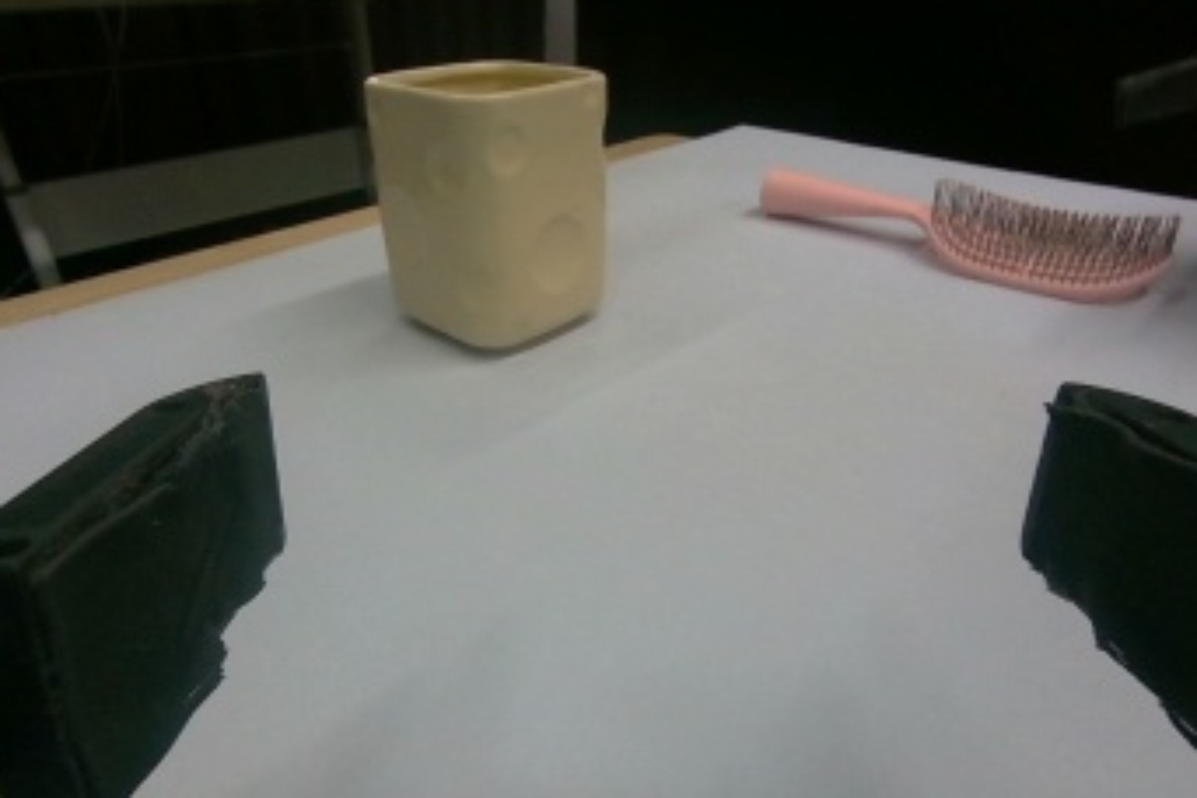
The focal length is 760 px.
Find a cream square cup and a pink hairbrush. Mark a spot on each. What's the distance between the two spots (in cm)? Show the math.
Cream square cup: at (488, 204), depth ≈ 29.6 cm
Pink hairbrush: at (1027, 236), depth ≈ 42.1 cm
Gap in the image plane ≈ 28.5 cm
Depth gap = 42.1 - 29.6 = 12.5 cm
Total distance = √(gap in the image plane² + depth gap²) = √(28.5² + 12.5²) = 31.1 cm
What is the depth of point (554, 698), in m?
0.183
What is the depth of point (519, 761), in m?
0.169
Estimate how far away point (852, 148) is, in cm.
65.4
